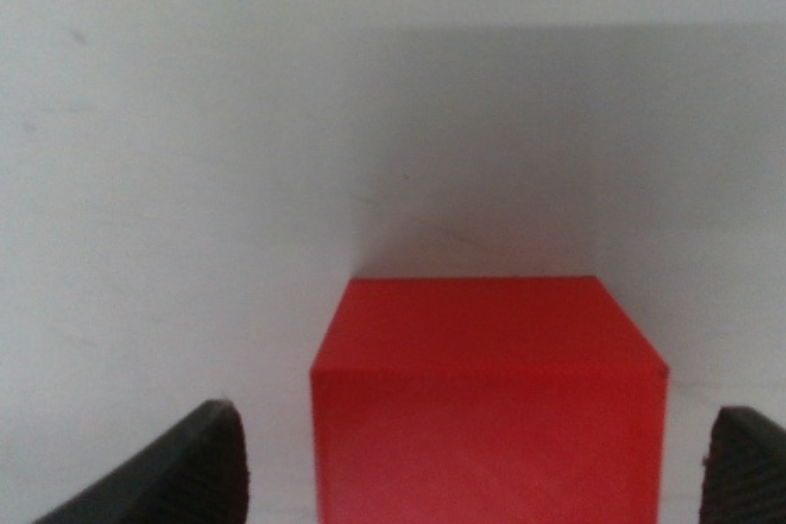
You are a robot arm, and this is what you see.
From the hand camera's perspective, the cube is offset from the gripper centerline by 1.7 cm up.
